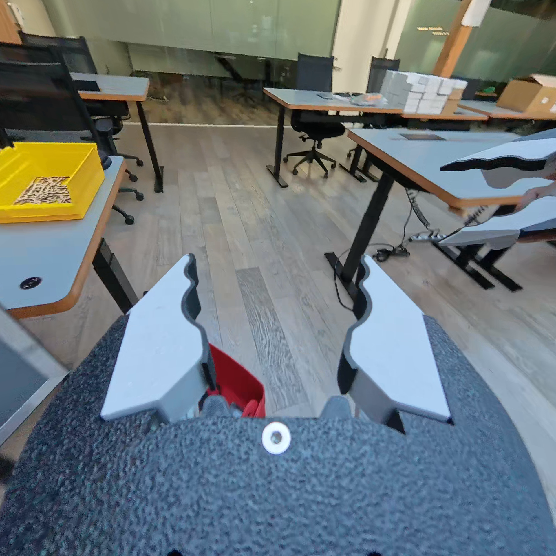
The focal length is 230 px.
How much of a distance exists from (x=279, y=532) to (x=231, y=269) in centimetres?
160.1

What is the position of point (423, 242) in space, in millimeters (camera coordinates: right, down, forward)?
(1283, -310, 2056)

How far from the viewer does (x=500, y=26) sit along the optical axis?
4.247 metres

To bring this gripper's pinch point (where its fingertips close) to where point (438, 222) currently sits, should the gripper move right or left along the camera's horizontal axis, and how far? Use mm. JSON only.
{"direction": "right", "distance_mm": 1613}

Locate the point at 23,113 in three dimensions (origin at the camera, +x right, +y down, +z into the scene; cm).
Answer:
(-139.3, -90.0, 127.7)

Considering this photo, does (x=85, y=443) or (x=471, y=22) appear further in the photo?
(x=471, y=22)

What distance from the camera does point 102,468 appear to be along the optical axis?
4.8 centimetres

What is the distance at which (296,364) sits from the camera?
3.855 feet

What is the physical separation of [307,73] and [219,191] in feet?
5.296

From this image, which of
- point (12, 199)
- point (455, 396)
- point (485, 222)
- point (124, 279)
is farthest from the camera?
point (124, 279)

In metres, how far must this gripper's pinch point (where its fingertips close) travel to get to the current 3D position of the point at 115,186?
0.900

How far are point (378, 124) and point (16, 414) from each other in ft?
10.108

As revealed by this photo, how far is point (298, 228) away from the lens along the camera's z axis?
6.705 ft

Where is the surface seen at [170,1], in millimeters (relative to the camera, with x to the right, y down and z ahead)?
(-1381, -3572, 3011)

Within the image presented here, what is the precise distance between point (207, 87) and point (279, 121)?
2.363 metres

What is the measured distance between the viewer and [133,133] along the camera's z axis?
3364 millimetres

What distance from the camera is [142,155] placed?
2.828 m

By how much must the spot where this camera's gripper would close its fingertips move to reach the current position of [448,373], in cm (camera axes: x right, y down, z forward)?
(4.9, 4.2, -8.5)

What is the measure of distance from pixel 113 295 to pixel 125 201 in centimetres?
155.3

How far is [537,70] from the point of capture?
496.2 centimetres

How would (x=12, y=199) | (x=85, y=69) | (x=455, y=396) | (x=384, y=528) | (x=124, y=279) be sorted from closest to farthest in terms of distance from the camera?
(x=384, y=528)
(x=455, y=396)
(x=12, y=199)
(x=124, y=279)
(x=85, y=69)

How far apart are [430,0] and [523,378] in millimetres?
5641

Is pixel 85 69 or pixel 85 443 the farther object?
pixel 85 69

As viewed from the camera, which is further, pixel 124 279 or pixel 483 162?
pixel 124 279

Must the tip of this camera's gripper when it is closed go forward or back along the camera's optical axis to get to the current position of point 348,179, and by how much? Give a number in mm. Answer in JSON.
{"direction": "forward", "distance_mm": 2757}

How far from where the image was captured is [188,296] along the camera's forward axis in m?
0.097

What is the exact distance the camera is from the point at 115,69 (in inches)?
135.21
